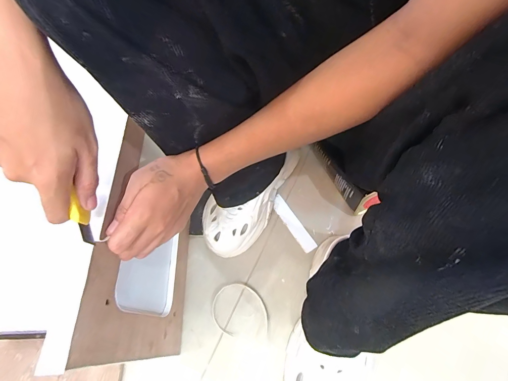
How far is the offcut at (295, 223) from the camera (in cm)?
52.3
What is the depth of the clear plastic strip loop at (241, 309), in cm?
46.2
